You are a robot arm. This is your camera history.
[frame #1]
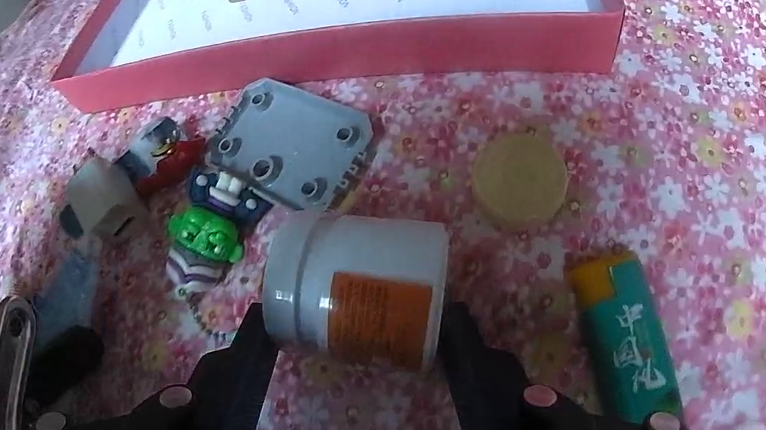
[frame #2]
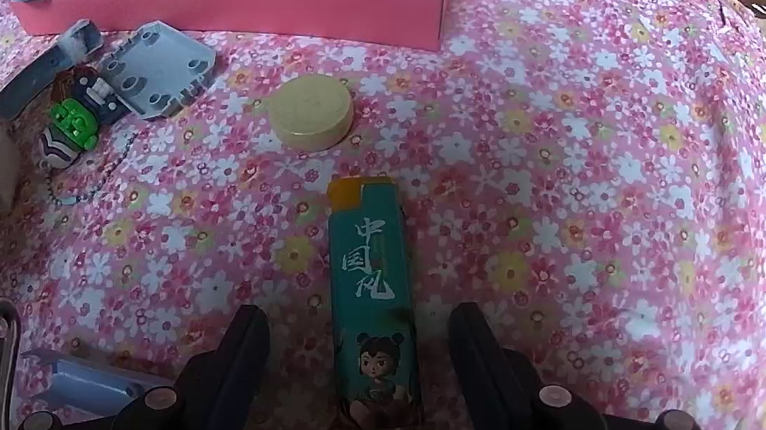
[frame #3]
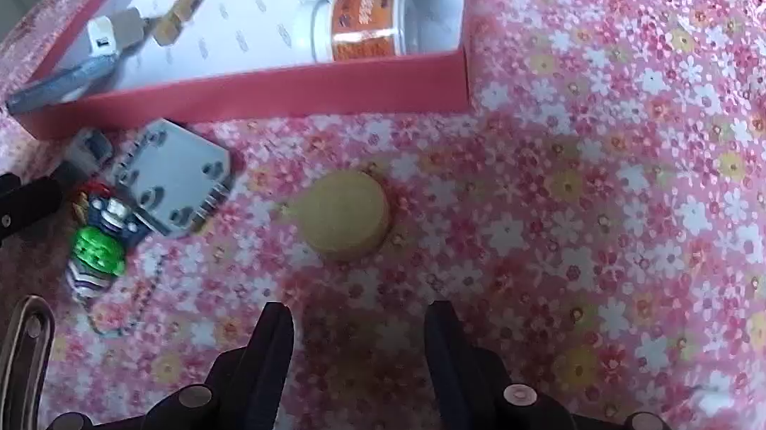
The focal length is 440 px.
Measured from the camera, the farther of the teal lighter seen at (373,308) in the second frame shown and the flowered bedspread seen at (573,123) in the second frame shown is the flowered bedspread.
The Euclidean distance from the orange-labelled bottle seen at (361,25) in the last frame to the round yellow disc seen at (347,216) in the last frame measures 6.8 cm.
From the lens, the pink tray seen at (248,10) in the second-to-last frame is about 18.2 cm away.
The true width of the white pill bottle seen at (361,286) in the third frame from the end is 4.3 cm.
